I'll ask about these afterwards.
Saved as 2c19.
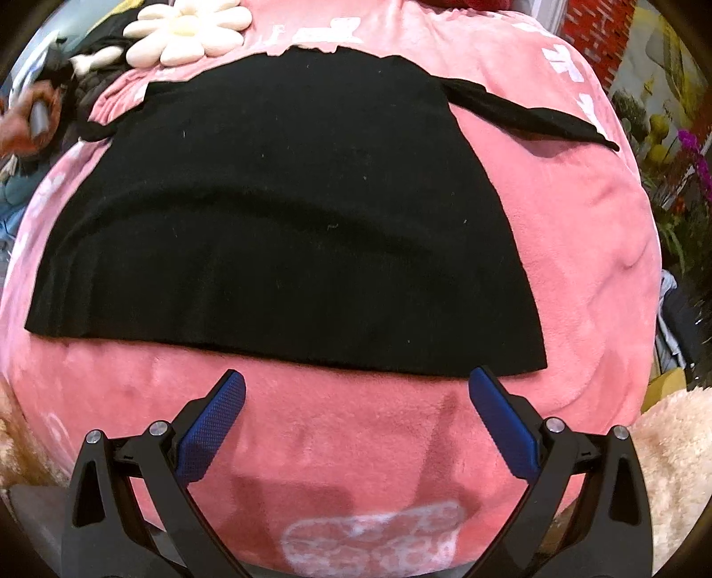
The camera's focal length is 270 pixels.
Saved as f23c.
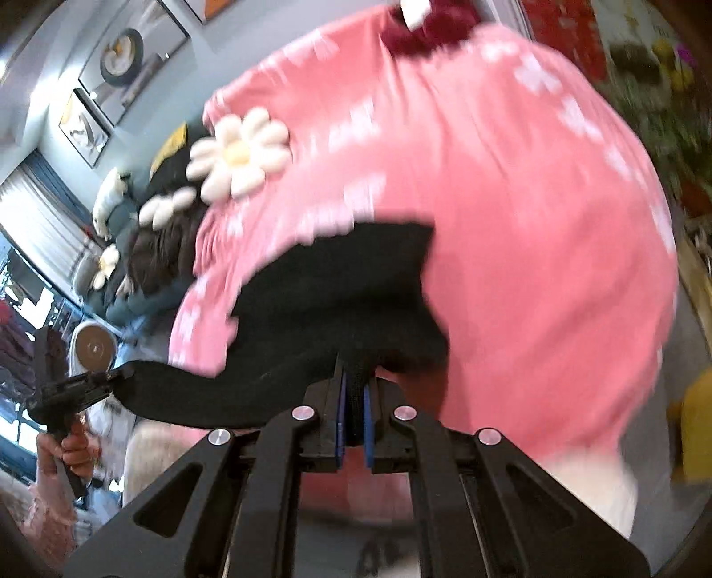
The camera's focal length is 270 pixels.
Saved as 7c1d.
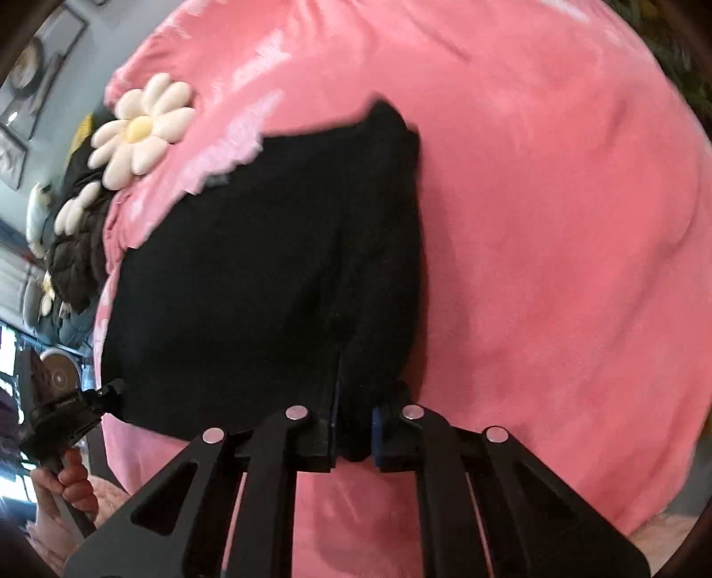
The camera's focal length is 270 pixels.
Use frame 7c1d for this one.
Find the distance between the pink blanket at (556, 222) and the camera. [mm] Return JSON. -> {"value_mm": 133}
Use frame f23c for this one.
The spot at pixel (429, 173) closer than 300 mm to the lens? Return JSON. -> {"value": false}
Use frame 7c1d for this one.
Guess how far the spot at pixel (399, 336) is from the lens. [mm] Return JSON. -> {"value_mm": 130}
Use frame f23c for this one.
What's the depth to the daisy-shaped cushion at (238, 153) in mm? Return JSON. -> {"value_mm": 1085}
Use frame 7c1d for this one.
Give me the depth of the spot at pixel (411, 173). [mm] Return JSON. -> {"value_mm": 178}
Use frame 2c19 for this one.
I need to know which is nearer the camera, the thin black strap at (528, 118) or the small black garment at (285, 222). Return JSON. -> {"value": "small black garment"}
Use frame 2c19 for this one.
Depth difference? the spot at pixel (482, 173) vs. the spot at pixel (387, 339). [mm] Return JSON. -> {"value_mm": 54}
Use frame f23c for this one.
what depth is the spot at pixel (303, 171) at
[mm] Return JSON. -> {"value_mm": 889}
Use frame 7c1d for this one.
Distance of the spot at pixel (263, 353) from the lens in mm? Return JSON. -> {"value_mm": 163}
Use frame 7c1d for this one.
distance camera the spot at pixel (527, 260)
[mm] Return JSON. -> {"value_mm": 134}
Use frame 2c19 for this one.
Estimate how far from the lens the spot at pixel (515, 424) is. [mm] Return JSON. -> {"value_mm": 69}
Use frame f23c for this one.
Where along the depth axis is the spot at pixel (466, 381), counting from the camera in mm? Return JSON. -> {"value_mm": 300}
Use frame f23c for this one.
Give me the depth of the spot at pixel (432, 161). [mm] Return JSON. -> {"value_mm": 571}
